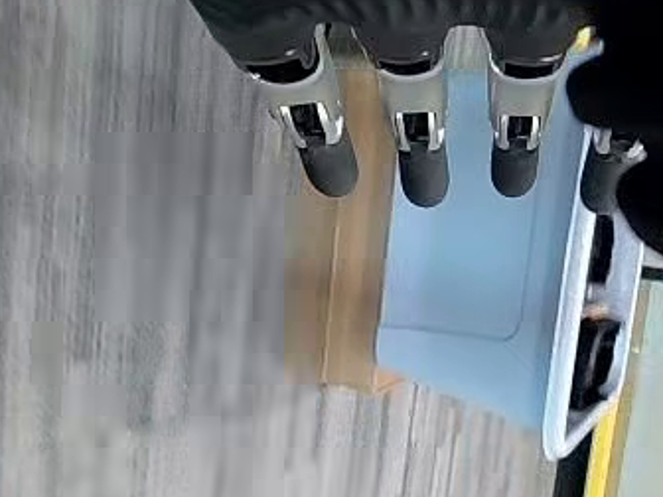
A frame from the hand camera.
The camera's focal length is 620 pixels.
Taking point (330, 79) as the reference, point (148, 12) is farther away by 0.45 m.
Taking point (38, 324) as the reference, point (610, 371) is farther away by 0.19 m.
Taking point (448, 296) as the reference, point (259, 468) is farther away by 0.15 m.
